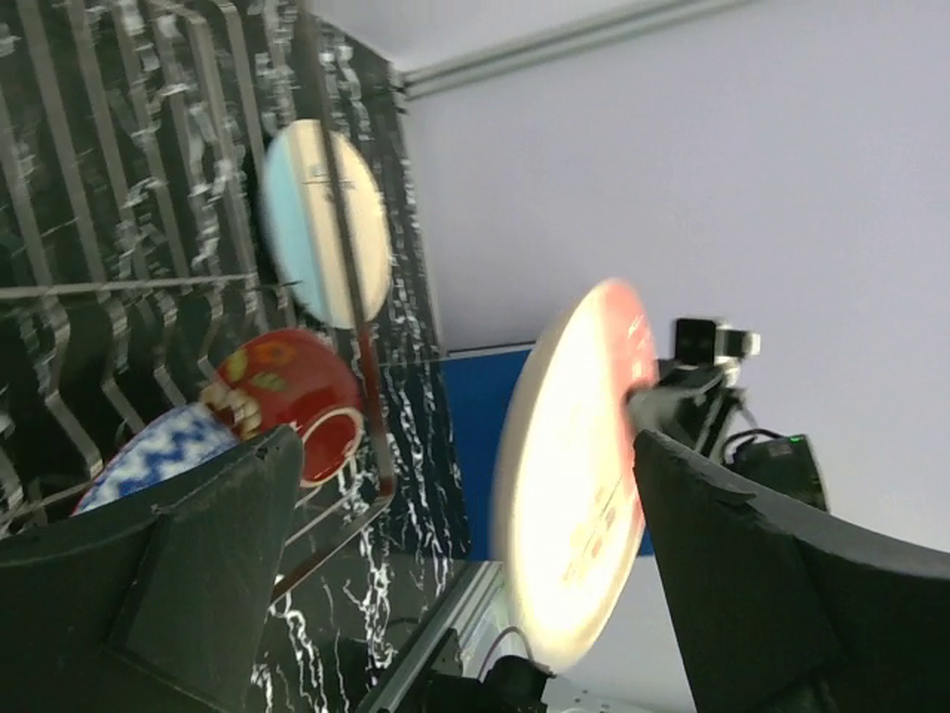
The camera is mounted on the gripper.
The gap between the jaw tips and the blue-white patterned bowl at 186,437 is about twenty centimetres.
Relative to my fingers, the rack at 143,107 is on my left.
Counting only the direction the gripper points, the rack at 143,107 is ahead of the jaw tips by thirty-one centimetres.
